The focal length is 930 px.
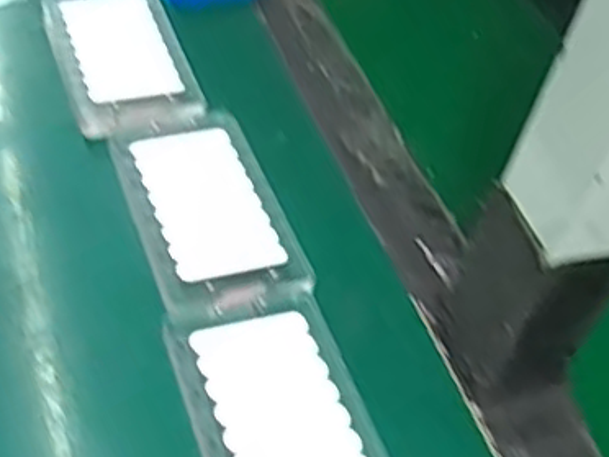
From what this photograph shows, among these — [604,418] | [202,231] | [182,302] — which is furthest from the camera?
[202,231]

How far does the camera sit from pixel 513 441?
394mm

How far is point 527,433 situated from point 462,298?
6.1 cm

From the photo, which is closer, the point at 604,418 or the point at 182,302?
the point at 182,302

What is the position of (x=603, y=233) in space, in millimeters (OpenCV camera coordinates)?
(102, 2, 334)

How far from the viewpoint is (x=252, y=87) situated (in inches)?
20.84

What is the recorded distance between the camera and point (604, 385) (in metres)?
0.476

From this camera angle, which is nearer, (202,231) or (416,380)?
(416,380)

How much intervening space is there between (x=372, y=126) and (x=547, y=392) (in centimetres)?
18.2

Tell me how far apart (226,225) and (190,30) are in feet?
0.403

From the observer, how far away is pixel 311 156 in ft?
1.624

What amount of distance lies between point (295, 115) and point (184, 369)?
18.4 cm

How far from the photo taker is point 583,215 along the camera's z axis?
1.062 feet

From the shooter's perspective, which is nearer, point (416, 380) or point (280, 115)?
point (416, 380)

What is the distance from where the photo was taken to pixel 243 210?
1.999ft

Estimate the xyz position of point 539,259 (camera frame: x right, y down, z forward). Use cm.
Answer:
(8.3, 1.1, 34.5)

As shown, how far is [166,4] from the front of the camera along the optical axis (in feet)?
1.893

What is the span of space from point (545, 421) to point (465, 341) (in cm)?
4.7

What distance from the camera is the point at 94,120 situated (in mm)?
491

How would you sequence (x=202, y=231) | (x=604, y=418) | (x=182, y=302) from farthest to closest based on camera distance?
1. (x=202, y=231)
2. (x=604, y=418)
3. (x=182, y=302)

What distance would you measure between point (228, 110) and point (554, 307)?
0.718ft

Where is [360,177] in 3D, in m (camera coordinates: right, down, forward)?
(0.029, -0.026, 0.492)

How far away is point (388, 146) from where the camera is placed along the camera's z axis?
51.7 centimetres
